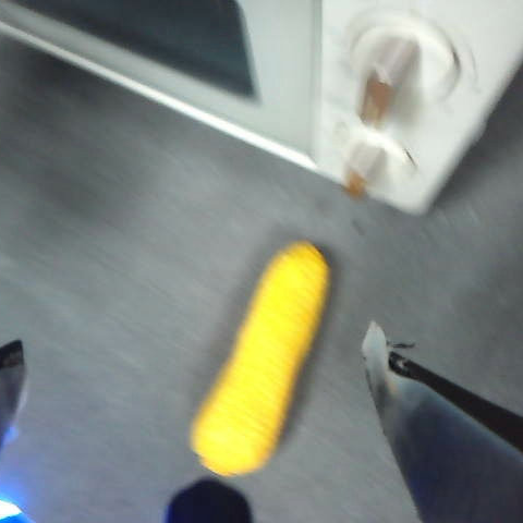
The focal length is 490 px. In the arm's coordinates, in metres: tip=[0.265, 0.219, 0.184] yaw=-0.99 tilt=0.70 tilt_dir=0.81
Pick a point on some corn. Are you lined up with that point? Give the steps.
Corn: at (264, 361)
Going straight down, the gripper lands at: (247, 386)
Offset right in the image: about 0.009 m
Offset up in the image: about 0.013 m
Image right, in the arm's axes = (cos(yaw), sin(yaw)) = (cos(-0.99), sin(-0.99)) = (0.549, -0.836)
Image up, in the arm's axes = (-sin(yaw), cos(yaw)) = (0.836, 0.549)
Move = offset right * image right + offset up * image up = 0.009 * (0.549, -0.836) + 0.013 * (0.836, 0.549) = (0.016, 0.000) m
New position = tip + move = (0.265, 0.219) + (0.016, 0.000) = (0.281, 0.219) m
Distance to move = sqrt(0.016^2 + 0.000^2) = 0.016 m
Lined up (within 0.02 m)? 0.016 < 0.02, so yes
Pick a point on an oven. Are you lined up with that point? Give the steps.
Oven: at (367, 65)
Going straight down, the gripper lands at: (247, 386)
Offset right in the image: about 0.051 m
Offset up in the image: about 0.091 m
Image right, in the arm's axes = (cos(yaw), sin(yaw)) = (cos(-0.99), sin(-0.99)) = (0.549, -0.836)
Image up, in the arm's axes = (-sin(yaw), cos(yaw)) = (0.836, 0.549)
Move = offset right * image right + offset up * image up = 0.051 * (0.549, -0.836) + 0.091 * (0.836, 0.549) = (0.104, 0.007) m
New position = tip + move = (0.265, 0.219) + (0.104, 0.007) = (0.369, 0.226) m
Distance to move = sqrt(0.104^2 + 0.007^2) = 0.104 m
Lined up (within 0.02 m)? 0.104 >= 0.02, so no
